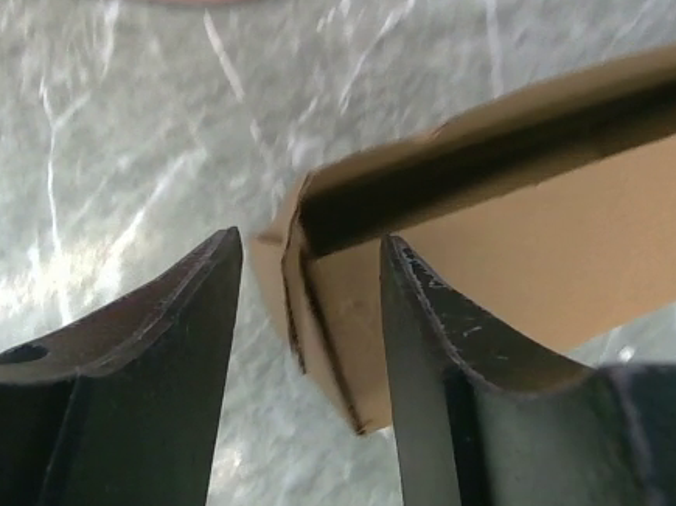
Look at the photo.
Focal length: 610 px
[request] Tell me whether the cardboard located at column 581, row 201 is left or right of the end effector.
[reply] right
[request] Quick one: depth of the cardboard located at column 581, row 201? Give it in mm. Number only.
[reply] 212
